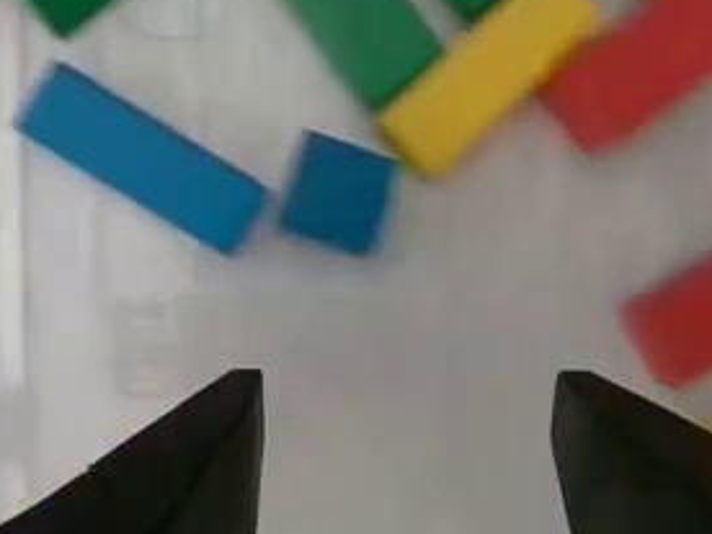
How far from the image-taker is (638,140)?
0.286 metres

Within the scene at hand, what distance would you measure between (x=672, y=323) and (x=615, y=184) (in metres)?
0.050

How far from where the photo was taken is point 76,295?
262 millimetres

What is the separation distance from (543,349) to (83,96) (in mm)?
167

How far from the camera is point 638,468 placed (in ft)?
0.272

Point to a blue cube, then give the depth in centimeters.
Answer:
[336,192], 24.3 centimeters

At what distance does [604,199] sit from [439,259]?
6.0 centimetres

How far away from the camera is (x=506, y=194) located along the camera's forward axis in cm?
28.0

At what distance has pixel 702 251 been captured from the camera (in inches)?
11.37

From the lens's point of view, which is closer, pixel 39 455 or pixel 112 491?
pixel 112 491

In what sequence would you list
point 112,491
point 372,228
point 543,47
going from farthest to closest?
1. point 543,47
2. point 372,228
3. point 112,491

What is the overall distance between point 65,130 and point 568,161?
162 millimetres

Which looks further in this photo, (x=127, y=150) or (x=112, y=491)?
(x=127, y=150)

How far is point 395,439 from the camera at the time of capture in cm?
27.4

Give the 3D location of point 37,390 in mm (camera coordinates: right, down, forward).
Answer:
(-102, 39, 260)

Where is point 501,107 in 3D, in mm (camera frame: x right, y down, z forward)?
(45, -50, 264)

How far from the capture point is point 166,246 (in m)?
0.266

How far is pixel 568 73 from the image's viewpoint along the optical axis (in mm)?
258

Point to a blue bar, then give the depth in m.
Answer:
(143, 158), 0.249 m
